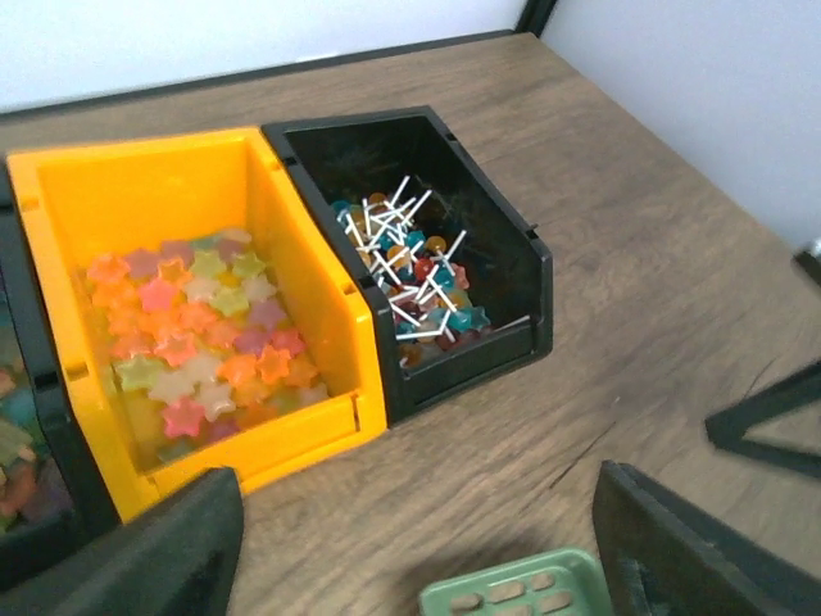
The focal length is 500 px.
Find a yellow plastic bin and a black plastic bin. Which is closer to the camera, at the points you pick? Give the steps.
Yellow plastic bin: pixel (93, 202), depth ≈ 25.5 cm
Black plastic bin: pixel (349, 157), depth ≈ 33.1 cm
Comparison: 25.5 < 33.1
Answer: yellow plastic bin
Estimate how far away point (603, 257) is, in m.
0.428
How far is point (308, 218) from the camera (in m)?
0.257
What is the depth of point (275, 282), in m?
0.309
